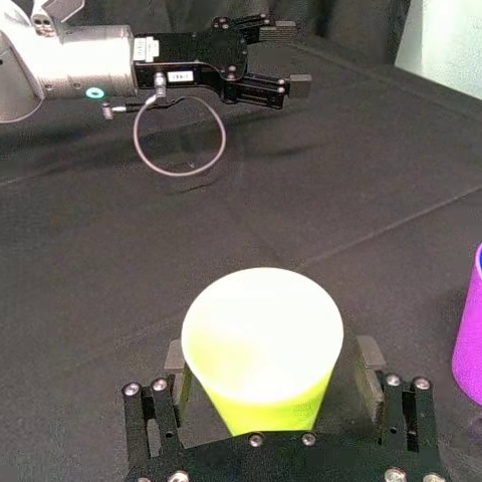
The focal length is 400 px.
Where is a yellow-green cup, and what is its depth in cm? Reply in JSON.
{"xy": [264, 328], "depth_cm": 18.8}
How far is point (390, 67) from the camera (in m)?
0.579
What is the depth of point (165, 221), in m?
0.348
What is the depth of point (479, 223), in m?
0.313
